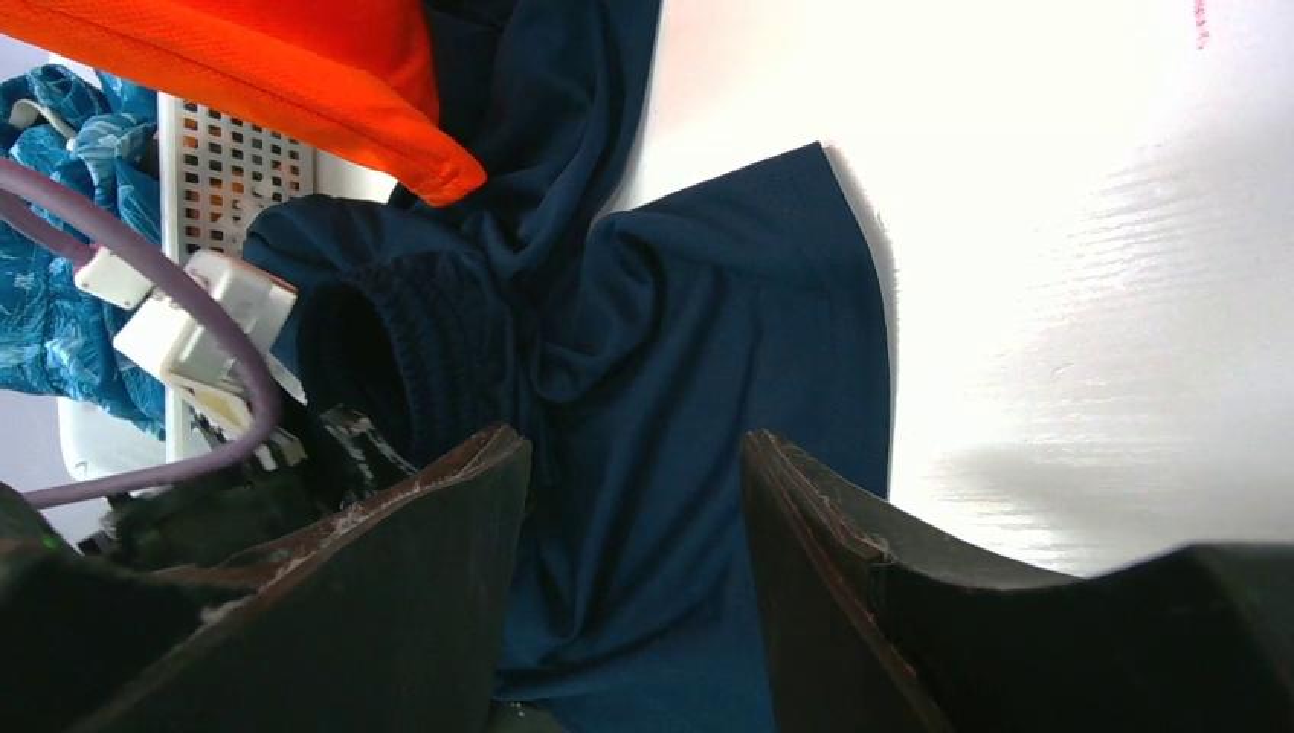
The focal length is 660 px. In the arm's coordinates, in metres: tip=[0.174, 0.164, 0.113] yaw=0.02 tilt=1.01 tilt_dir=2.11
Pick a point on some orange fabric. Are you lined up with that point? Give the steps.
Orange fabric: pixel (312, 67)
Spot straight below the gripper: (825, 403)
Gap right in the image ≈ -0.151 m
Gap up in the image ≈ 0.120 m
Image right, in the arm's axes = (cos(yaw), sin(yaw)) = (cos(0.02), sin(0.02)) = (1.000, 0.020)
Image up, in the arm's axes = (-sin(yaw), cos(yaw)) = (-0.020, 1.000)
Move = gap right × image right + gap up × image up = -0.151 × (1.000, 0.020) + 0.120 × (-0.020, 1.000) = (-0.153, 0.117) m
Goal = tip + move = (0.174, 0.164) + (-0.153, 0.117) = (0.021, 0.281) m
Distance to move = √((-0.153)² + 0.117²) = 0.193 m
Lined up (within 0.02 m)? 0.193 ≥ 0.02, so no
